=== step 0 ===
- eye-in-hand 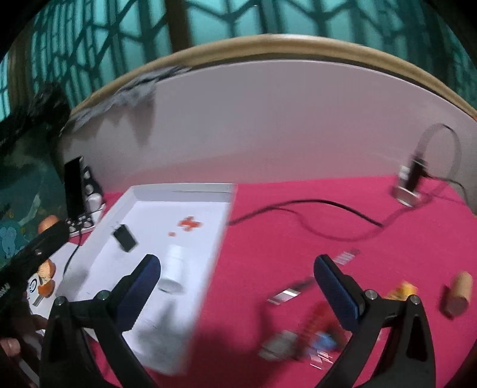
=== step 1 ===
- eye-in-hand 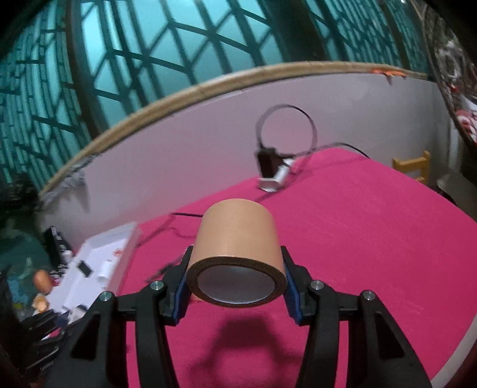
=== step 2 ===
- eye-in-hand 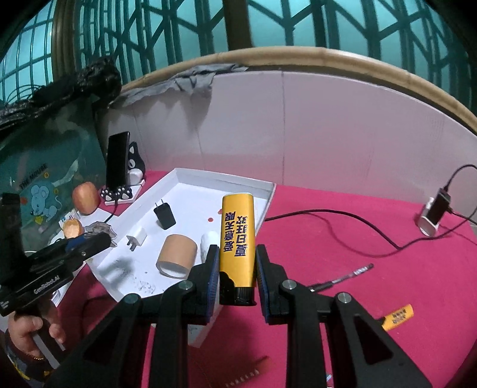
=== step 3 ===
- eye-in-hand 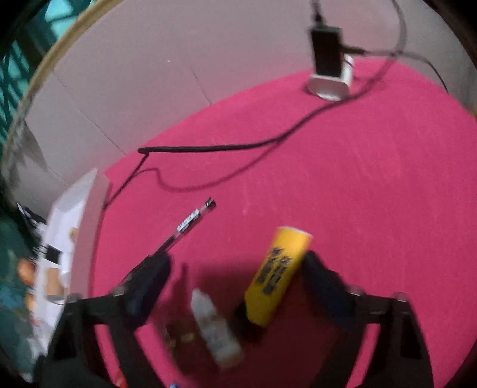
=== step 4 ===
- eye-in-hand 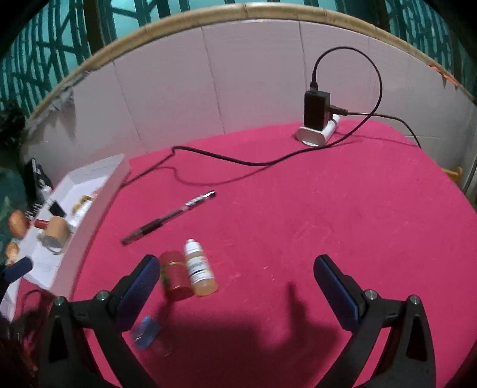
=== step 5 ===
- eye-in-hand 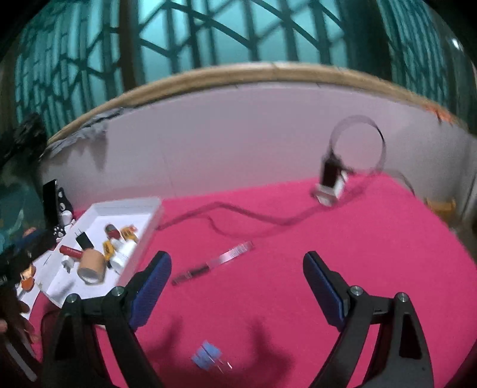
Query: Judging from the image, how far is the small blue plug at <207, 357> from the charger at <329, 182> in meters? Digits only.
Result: 0.375
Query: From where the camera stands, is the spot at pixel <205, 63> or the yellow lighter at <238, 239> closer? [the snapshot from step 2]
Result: yellow lighter at <238, 239>
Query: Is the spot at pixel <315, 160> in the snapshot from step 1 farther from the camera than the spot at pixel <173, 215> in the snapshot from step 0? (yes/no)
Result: yes
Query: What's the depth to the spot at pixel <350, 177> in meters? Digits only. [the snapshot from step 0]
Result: 0.362
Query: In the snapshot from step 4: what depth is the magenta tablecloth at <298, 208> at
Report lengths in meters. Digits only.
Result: 0.211
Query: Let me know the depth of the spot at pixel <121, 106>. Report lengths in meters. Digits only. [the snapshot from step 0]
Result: 0.297
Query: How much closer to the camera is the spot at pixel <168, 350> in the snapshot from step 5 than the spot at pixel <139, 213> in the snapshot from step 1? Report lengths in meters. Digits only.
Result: 0.349
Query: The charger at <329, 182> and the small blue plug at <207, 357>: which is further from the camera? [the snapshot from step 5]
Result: charger
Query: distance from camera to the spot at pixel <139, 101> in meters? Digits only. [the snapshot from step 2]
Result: 0.380
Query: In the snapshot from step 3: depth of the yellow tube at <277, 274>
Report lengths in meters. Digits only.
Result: 0.101
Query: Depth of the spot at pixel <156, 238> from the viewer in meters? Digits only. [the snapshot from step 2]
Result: 0.312
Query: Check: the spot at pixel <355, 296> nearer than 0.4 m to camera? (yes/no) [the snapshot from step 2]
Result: yes
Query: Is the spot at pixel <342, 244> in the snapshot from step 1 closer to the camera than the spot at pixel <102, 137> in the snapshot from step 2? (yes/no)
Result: yes
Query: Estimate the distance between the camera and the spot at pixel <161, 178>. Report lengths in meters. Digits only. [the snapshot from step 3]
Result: 0.215
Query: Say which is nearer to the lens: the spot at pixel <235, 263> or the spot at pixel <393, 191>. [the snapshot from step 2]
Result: spot at pixel <235, 263>
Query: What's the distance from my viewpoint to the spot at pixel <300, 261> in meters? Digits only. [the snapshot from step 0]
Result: 0.236
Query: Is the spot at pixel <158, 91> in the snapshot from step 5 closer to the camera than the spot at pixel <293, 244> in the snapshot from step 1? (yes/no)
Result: no
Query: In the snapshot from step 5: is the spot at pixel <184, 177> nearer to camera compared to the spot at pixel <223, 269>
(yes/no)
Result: no
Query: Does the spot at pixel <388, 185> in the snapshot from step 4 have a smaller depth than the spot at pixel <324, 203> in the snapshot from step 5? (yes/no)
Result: yes
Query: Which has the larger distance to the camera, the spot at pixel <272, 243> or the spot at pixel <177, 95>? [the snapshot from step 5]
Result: spot at pixel <177, 95>
